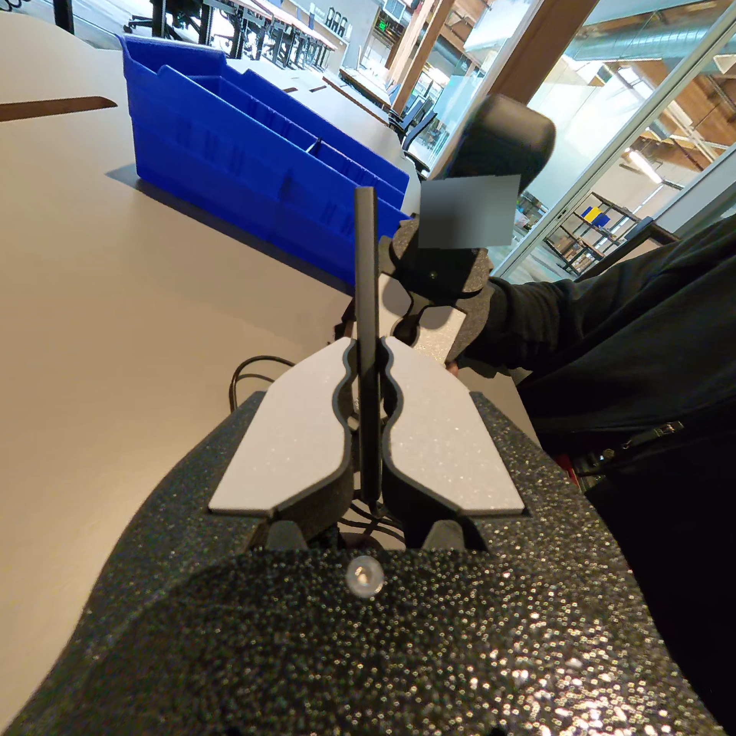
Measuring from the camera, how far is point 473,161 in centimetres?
16.1

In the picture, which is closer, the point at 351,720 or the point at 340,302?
the point at 351,720

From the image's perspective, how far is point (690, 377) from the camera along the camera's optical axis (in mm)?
286

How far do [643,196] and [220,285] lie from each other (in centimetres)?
587.3

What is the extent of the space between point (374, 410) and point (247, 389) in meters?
0.116

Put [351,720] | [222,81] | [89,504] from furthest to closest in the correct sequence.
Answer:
[222,81], [89,504], [351,720]

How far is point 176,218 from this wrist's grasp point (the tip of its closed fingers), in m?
0.269

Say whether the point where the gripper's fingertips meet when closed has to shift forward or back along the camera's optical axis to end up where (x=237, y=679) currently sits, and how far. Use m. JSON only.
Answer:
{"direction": "back", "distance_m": 0.104}

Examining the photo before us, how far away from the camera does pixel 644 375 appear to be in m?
0.316

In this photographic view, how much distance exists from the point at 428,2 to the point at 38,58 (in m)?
7.009

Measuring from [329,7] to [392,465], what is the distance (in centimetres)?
742.2

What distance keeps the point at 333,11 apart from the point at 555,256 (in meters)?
5.149

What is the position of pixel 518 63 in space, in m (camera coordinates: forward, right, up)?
(1.251, 0.610, 1.234)

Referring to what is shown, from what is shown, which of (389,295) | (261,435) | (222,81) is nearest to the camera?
(261,435)

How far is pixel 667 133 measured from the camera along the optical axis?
13.178ft

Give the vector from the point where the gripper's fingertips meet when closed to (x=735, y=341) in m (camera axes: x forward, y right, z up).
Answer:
(0.128, 0.324, 0.013)

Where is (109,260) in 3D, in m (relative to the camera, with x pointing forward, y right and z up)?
(0.223, -0.187, 0.078)

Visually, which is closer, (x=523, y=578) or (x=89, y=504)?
(x=523, y=578)

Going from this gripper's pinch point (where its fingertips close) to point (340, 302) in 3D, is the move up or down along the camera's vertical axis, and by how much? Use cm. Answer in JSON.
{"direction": "up", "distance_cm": 6.2}

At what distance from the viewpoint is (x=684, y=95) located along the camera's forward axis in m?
3.632

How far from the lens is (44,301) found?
7.14 inches

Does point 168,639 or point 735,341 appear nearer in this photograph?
point 168,639

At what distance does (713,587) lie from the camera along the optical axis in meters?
0.217

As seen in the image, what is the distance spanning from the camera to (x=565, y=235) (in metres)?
4.770

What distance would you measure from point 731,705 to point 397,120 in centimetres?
508.2

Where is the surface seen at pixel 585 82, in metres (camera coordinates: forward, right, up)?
(3.377, 2.379, 3.121)

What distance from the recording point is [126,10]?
3361 millimetres
